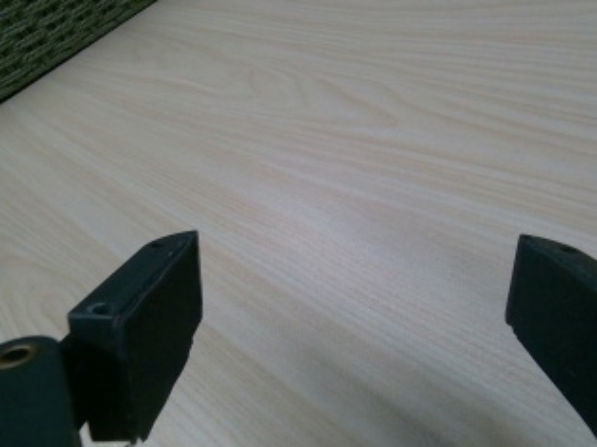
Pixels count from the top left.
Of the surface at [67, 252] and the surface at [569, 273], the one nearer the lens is the surface at [569, 273].
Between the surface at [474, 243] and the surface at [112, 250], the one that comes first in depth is the surface at [474, 243].
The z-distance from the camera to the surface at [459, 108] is 20 centimetres.
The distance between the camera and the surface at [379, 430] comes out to 13 centimetres.
